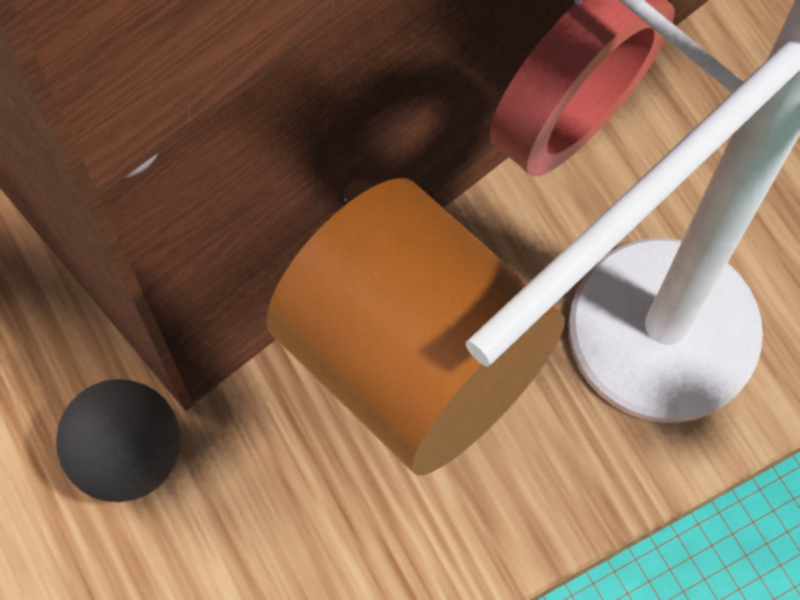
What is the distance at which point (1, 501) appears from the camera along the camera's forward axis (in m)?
0.808

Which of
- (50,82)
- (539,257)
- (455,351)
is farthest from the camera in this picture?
(539,257)

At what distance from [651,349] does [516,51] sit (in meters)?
0.212

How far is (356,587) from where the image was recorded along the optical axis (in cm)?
79.2

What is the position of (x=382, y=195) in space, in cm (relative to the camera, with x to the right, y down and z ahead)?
(-0.6, -3.8, 53.0)

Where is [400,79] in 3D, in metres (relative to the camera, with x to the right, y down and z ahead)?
(0.000, -0.137, 0.897)

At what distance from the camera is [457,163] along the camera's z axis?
2.877 ft

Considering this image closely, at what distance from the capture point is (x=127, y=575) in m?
0.794

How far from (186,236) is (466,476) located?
21.8 cm

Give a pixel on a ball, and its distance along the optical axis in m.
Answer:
[118,440], 0.754 m

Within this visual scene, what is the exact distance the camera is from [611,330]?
2.724ft

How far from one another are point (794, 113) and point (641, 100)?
0.336 metres

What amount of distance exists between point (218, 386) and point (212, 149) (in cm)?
14.9

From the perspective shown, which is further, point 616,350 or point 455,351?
point 616,350

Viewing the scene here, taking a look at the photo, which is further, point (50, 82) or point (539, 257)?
point (539, 257)

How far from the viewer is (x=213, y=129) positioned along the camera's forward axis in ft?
2.902

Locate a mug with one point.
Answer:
[407, 323]

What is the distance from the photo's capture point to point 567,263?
1.597 feet

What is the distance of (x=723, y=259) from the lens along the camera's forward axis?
0.710 meters
